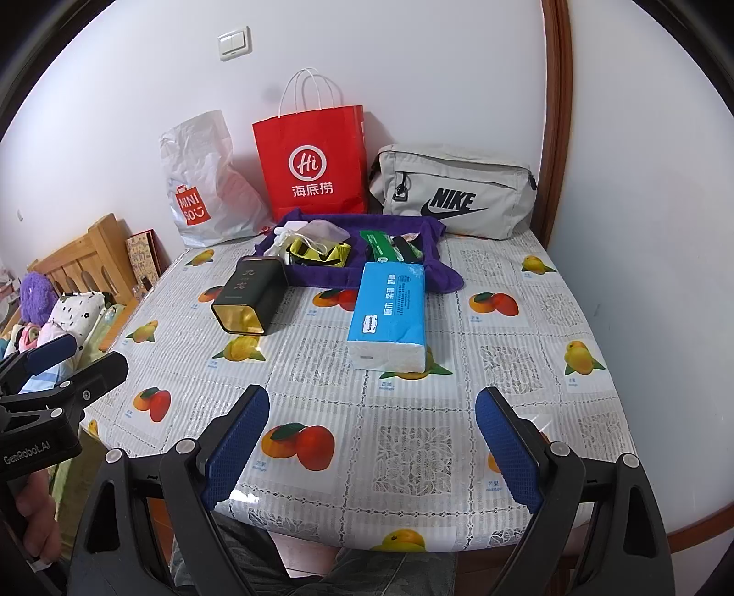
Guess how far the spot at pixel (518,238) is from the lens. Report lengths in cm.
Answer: 57.4 cm
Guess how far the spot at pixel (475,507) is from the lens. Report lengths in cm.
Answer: 21.3 cm
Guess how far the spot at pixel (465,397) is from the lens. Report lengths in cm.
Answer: 30.6 cm
